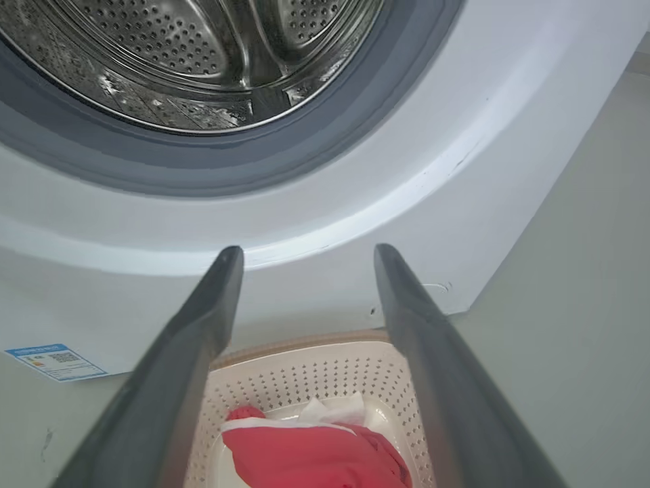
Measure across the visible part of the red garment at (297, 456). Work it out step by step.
Actual size: about 18.5 cm
Opposite edges: (233, 456), (399, 456)
Size in pixels = 399 - 233 = 166 px
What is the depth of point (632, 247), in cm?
62.6
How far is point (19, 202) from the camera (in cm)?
25.5
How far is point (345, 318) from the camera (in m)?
0.454
